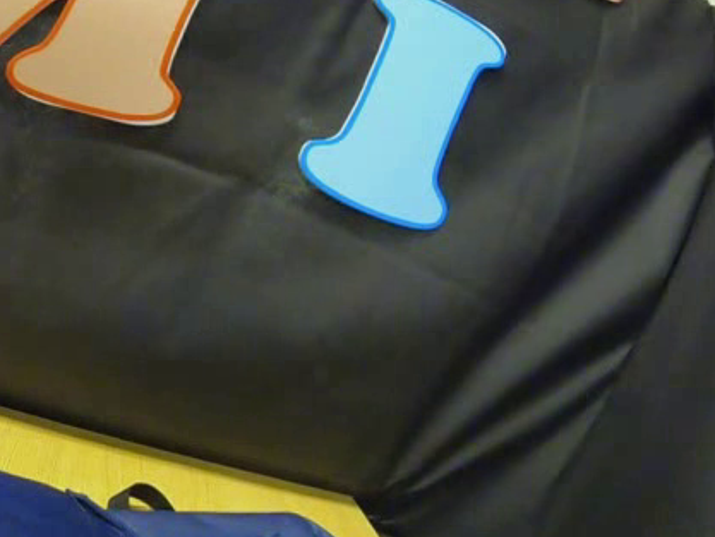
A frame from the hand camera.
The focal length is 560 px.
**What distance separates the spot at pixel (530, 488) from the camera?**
71.6 centimetres.

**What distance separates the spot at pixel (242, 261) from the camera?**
50.5 centimetres.

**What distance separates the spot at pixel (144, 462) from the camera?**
48.3 centimetres.

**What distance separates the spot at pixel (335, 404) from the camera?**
57.6 centimetres.

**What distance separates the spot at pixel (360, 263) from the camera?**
55.3 centimetres.

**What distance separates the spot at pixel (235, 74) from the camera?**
47.1 centimetres.

